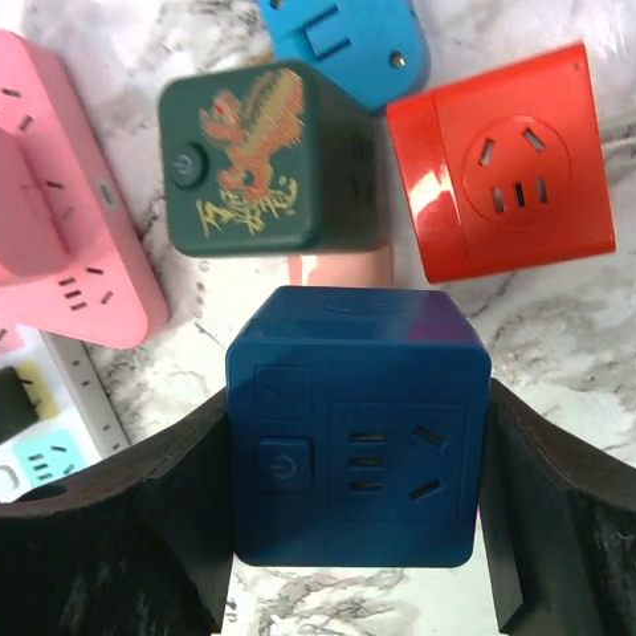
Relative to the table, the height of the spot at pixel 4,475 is 4.3 cm.
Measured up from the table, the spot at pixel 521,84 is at 6.0 cm.
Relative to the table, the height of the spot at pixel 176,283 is 0.0 cm.
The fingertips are 9.3 cm off the table.
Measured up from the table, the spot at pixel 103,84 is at 0.0 cm.
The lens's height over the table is 22.0 cm.
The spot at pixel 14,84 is 3.1 cm above the table.
